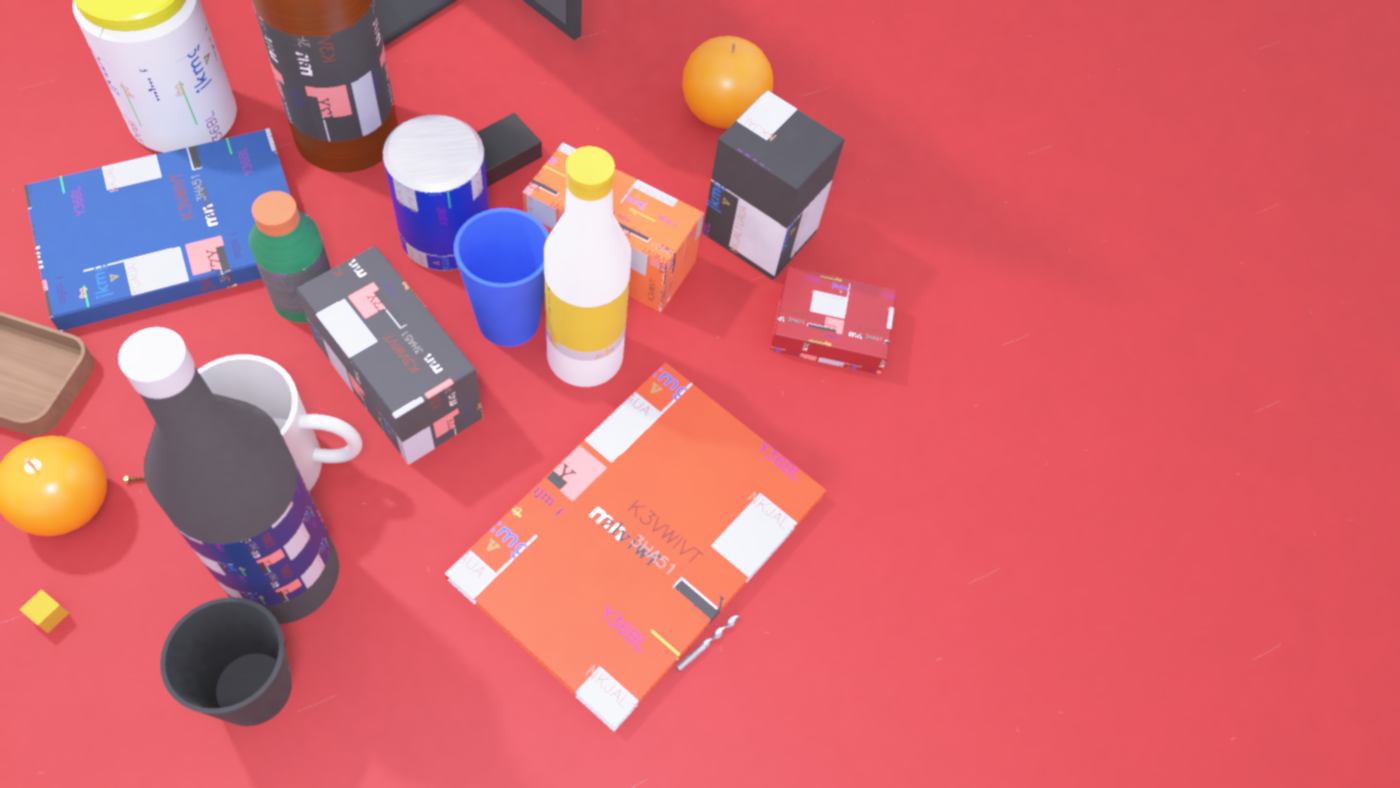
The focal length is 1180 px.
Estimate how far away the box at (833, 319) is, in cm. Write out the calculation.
Physical size ~ 9.1 cm
Edges: (778, 308), (890, 332)
Size in pixels = sqrt((890 - 778)**2 + (332 - 308)**2) = 115 px
Distance = focal length * physical size / size in pixels = 1180 * 9.1 / 115 = 93.4 cm
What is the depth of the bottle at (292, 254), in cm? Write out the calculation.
Physical size ~ 4.9 cm
Edges: (258, 268), (322, 244)
Size in pixels = sqrt((322 - 258)**2 + (268 - 244)**2) = 68 px
Distance = focal length * physical size / size in pixels = 1180 * 4.9 / 68 = 85.0 cm
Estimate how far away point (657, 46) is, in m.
1.103
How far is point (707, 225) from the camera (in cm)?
99.0
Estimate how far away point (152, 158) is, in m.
0.961
